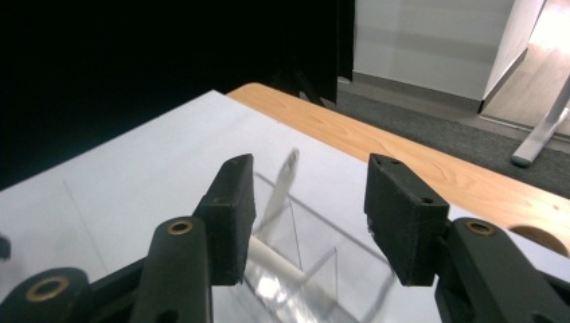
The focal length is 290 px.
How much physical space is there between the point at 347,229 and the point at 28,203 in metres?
0.425

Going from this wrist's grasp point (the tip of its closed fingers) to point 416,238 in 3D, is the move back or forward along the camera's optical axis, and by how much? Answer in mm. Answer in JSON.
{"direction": "back", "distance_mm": 40}

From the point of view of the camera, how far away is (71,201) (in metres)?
0.390

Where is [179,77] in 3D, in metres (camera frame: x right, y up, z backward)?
(-0.390, 0.310, -1.084)

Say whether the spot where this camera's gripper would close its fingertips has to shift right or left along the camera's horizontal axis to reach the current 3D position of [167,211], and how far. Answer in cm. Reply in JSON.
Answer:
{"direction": "left", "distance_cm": 15.0}

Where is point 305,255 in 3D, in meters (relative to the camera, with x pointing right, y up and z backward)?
(0.017, -0.076, -0.236)

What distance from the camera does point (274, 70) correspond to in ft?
4.703

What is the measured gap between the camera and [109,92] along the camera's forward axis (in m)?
0.929

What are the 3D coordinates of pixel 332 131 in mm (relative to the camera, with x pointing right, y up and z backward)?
(77, 47, -468)

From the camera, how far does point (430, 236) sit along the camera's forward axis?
7.2 cm

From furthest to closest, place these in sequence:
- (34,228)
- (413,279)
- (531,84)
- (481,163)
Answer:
(531,84) > (481,163) > (34,228) > (413,279)

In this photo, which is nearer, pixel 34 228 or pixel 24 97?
pixel 34 228

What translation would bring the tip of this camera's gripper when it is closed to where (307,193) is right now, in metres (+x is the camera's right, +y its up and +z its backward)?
(0.018, -0.032, -0.234)

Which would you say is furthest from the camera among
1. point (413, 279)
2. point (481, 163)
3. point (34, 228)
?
point (481, 163)

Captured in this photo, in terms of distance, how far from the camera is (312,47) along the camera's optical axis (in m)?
1.366

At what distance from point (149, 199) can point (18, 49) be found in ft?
2.339

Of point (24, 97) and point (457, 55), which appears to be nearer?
point (24, 97)

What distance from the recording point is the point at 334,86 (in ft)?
4.729

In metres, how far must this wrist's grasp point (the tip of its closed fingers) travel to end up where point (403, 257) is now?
0.046

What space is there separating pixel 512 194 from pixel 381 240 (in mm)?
329

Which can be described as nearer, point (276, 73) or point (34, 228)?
point (34, 228)

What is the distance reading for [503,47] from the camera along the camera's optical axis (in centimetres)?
133.8

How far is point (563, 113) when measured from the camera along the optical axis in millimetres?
1279

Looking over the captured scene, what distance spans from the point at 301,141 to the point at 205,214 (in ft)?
1.179

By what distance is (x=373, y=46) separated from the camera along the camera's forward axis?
170.4cm

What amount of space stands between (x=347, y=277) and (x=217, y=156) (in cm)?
27.6
